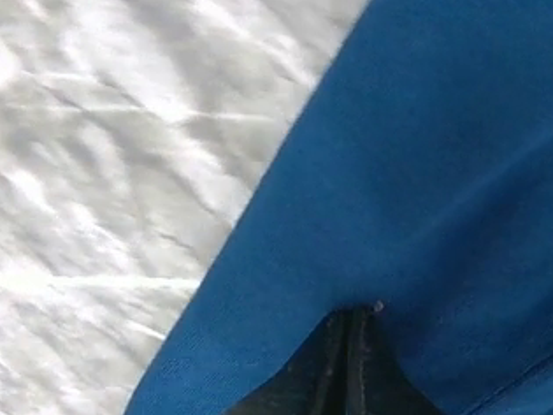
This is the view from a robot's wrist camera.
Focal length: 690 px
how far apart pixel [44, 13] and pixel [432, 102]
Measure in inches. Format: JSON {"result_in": 2.7}
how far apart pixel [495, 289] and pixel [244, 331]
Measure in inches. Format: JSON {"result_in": 2.2}
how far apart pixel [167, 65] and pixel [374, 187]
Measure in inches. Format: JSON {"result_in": 1.7}
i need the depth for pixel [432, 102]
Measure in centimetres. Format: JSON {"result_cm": 11.4}
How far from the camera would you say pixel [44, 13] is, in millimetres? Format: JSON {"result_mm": 127}
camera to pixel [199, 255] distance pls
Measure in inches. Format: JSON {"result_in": 5.8}
